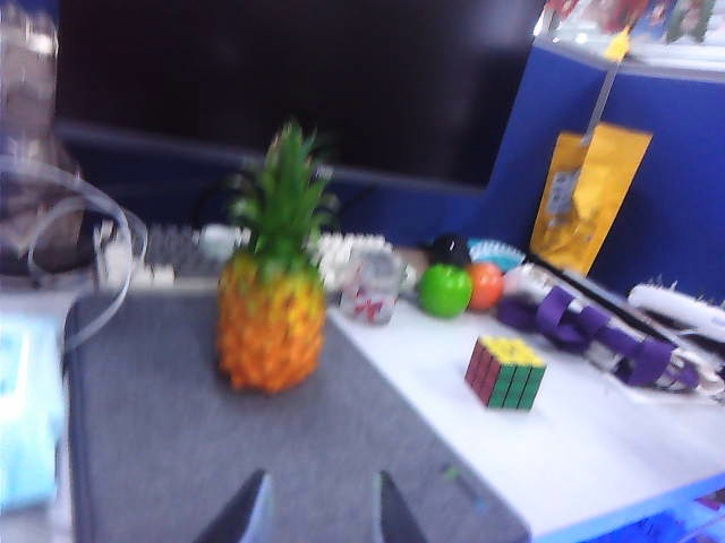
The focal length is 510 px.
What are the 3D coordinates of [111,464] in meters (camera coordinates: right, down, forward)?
(-0.169, 0.124, 0.334)

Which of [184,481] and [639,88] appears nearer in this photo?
[184,481]

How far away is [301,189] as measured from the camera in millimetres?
423

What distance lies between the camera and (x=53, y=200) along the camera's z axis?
0.563 meters

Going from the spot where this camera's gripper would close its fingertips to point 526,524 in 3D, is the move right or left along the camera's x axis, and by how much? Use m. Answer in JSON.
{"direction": "right", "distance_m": 0.117}

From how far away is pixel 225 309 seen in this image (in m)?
0.442

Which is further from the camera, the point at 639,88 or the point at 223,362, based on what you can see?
the point at 639,88

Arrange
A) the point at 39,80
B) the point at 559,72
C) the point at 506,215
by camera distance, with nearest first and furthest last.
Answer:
the point at 39,80 → the point at 559,72 → the point at 506,215

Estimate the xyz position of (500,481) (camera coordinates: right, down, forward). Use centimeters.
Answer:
(11.0, 18.0, 44.5)

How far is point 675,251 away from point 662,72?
1.105ft

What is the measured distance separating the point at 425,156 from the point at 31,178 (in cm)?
48.3

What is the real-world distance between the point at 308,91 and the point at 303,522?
483 mm

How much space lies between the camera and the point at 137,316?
20.83 inches

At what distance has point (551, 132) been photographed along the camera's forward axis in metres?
1.048

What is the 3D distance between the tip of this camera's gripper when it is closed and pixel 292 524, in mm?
258

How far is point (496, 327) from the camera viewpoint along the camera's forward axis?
0.786 m

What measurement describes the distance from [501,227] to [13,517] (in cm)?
95.8

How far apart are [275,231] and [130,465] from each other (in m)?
0.199

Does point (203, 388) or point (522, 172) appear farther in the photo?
point (522, 172)

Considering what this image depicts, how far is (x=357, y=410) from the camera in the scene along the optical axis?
0.460 m

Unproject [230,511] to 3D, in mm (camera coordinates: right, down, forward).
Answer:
(-22, 38, 82)

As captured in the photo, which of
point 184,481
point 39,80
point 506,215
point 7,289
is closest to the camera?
point 184,481

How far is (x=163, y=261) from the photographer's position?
0.632 meters

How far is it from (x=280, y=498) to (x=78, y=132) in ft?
1.403

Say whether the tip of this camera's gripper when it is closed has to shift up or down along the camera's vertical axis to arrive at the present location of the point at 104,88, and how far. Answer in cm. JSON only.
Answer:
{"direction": "up", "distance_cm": 22.6}

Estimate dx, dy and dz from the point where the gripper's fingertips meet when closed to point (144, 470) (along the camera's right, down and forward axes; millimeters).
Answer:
(-139, 90, 241)

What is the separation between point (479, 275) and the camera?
801mm
